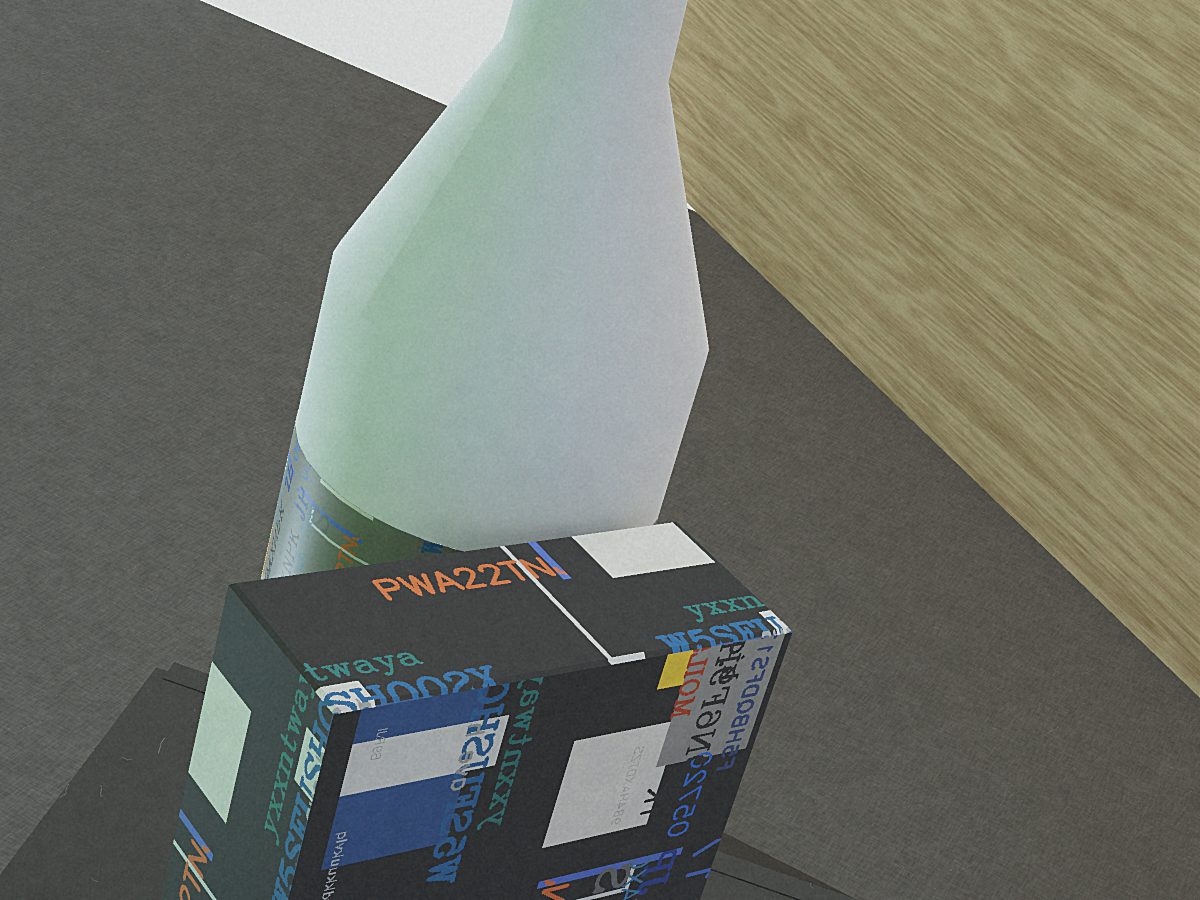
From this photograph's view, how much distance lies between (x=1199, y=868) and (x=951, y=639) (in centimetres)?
57.3

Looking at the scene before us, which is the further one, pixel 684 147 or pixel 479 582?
pixel 684 147

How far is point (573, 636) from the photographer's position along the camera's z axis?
43.0 cm

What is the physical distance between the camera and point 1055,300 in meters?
4.216

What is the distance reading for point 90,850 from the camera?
1.954ft

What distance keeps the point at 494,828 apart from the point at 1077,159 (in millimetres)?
3857

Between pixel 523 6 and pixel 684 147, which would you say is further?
pixel 684 147

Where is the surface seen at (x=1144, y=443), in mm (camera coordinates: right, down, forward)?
(892, -11, 4035)

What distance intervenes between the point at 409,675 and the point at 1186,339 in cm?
367.6

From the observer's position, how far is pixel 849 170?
4719 mm

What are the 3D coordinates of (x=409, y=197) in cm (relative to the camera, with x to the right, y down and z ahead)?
(-3.6, -4.7, 46.0)

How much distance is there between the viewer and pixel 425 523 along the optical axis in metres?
0.465

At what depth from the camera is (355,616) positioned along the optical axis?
41.8 cm

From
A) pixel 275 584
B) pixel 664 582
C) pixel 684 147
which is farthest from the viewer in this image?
pixel 684 147

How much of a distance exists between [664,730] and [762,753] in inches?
121.04

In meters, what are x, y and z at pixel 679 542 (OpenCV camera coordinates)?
(0.015, 0.018, 0.468)

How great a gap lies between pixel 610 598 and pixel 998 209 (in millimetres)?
3984

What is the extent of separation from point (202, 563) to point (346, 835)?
3186 mm

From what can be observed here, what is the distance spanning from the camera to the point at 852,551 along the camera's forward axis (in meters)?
4.071

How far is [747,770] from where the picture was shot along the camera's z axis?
11.293ft

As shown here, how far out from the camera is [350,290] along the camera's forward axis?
1.520 feet

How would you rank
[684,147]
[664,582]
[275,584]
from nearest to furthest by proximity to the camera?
[275,584], [664,582], [684,147]
